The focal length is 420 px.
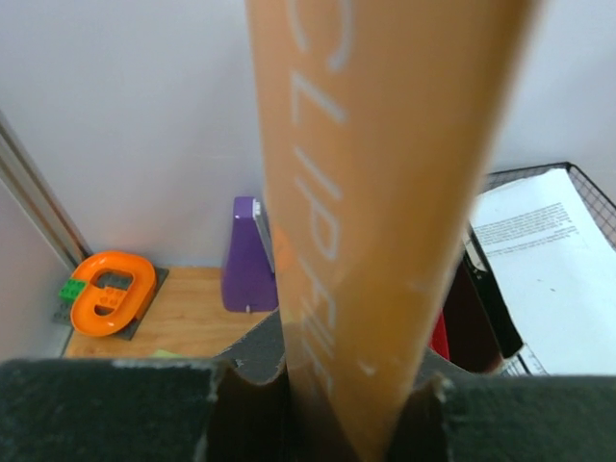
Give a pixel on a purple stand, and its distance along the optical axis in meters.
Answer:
(245, 255), 0.578 meters

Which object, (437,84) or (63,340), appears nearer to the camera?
(437,84)

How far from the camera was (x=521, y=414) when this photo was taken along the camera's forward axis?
0.103 feet

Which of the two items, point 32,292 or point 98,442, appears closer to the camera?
point 98,442

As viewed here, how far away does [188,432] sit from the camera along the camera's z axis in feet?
0.105

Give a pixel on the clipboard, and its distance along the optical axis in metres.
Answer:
[372, 192], 0.045 metres

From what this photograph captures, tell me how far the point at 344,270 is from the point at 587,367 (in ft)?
1.457

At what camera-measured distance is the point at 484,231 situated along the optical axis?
499 millimetres

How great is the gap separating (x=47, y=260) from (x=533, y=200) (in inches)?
27.31

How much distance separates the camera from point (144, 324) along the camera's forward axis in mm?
650

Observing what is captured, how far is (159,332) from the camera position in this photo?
0.642 m

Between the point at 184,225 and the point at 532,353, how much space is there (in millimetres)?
499

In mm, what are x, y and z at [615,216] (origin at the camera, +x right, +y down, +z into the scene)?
(471, -23, 601)

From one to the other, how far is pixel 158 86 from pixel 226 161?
0.120 meters

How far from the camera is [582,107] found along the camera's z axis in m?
0.468

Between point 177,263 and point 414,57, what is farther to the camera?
point 177,263

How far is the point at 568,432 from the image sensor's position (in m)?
0.030

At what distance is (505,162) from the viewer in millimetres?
534

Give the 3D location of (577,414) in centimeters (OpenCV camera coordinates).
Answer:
(2.1, 1.5, 3.1)

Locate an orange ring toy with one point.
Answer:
(114, 289)
